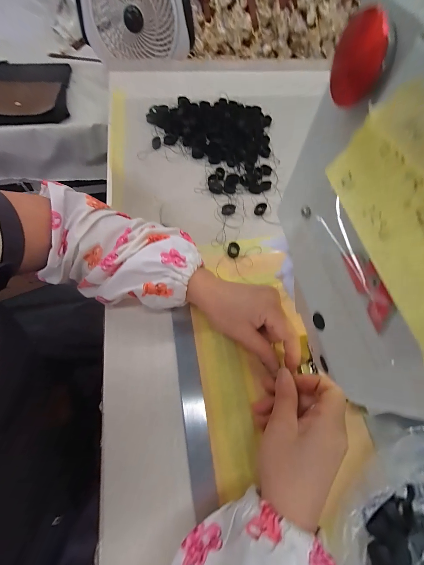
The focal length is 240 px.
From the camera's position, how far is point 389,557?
0.18 m

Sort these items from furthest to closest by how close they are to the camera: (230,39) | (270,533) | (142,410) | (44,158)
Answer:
(230,39), (44,158), (142,410), (270,533)

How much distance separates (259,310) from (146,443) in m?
0.17

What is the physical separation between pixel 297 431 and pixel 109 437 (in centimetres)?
17.4

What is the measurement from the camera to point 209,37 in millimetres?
685

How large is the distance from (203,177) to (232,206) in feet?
0.26

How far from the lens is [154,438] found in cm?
23.7

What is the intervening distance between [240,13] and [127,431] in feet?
3.19

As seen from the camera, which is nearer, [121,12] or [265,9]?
[121,12]

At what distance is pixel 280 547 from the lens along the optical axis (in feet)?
0.47

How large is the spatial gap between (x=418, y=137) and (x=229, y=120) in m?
0.44

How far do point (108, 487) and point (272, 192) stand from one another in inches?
16.05

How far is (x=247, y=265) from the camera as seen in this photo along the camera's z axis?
0.32 meters

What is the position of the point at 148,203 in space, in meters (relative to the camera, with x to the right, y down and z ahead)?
(-0.095, -0.117, 0.357)

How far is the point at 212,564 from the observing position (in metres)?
0.15

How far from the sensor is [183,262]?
0.24 meters

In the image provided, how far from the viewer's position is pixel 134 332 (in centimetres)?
27.2

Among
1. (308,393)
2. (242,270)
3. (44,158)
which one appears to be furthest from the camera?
(44,158)

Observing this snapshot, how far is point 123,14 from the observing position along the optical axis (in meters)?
0.51

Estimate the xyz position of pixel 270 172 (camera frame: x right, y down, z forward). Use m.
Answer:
(0.097, -0.182, 0.398)

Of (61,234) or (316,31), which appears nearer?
(61,234)

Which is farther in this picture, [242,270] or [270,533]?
[242,270]

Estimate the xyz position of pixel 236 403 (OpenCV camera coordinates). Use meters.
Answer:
(0.025, 0.123, 0.244)
